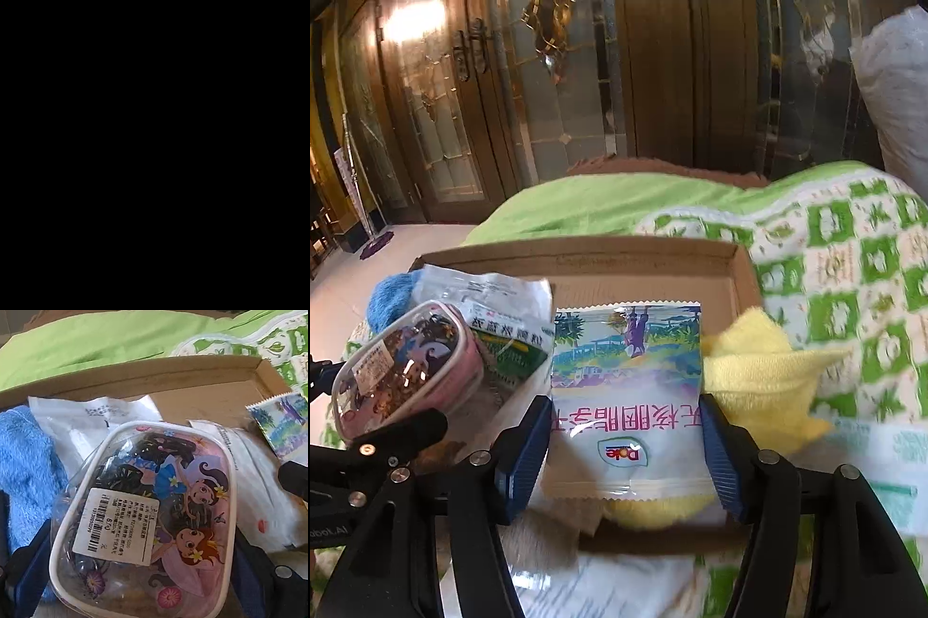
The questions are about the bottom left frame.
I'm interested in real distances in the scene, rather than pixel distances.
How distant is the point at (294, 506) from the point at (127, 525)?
119 millimetres

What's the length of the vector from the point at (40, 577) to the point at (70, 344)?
286 millimetres

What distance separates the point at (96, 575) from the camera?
79 millimetres

